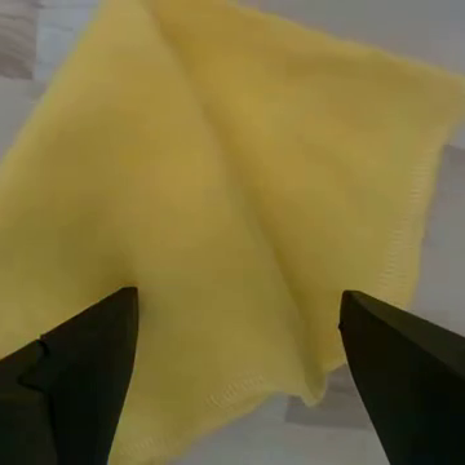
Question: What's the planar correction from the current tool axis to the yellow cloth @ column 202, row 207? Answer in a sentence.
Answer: It's 10 mm left and 24 mm up in the gripper's frame.

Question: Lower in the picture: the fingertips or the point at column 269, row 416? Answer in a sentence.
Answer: The point at column 269, row 416 is lower in the picture.

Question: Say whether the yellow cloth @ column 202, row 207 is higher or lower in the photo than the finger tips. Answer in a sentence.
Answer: In the photo, the yellow cloth @ column 202, row 207 appears higher than the finger tips.

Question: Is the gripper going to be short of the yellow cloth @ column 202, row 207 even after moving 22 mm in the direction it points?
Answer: No

